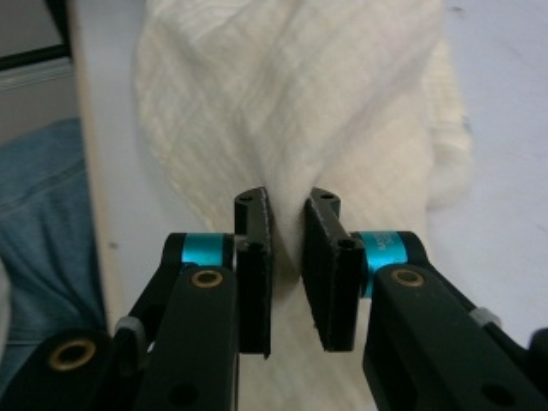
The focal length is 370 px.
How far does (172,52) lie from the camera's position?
185 millimetres

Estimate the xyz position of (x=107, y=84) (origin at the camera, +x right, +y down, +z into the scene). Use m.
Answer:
(-0.112, -0.081, 0.240)

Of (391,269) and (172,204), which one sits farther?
(172,204)

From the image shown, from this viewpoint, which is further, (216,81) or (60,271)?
(60,271)

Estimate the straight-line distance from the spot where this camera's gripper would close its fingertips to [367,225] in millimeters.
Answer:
48

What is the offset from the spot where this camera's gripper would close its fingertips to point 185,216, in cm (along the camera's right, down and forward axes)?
(-4.5, -0.1, 7.3)

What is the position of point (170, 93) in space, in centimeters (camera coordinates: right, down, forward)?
(-5.2, -5.6, 18.3)

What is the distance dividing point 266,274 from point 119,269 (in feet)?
0.392

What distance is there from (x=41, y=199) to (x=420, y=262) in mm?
296

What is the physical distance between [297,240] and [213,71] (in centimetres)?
10.0

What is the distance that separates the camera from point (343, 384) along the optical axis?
0.419 feet

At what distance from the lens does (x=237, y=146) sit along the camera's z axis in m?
0.158

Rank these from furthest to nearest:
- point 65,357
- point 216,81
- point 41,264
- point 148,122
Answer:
point 41,264 → point 148,122 → point 216,81 → point 65,357

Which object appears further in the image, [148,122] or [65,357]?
[148,122]

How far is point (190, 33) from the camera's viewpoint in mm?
178

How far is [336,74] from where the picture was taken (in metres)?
0.131

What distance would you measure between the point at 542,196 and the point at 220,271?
0.182 m

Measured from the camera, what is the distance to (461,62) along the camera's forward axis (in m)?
0.239

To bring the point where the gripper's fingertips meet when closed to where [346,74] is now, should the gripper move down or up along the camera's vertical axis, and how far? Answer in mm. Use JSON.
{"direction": "up", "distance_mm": 52}

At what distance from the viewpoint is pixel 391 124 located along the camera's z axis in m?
0.163

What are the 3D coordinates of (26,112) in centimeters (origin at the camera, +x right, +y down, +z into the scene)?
(-78.5, -29.6, 111.4)

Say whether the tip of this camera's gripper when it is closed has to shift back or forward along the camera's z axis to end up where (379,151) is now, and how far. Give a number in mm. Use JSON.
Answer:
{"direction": "forward", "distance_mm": 44}

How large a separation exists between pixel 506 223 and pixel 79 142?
30.7 centimetres

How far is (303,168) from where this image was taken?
113mm

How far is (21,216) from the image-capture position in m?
0.276

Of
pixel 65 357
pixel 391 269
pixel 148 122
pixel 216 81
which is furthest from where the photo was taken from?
pixel 148 122

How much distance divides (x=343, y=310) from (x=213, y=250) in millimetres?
31
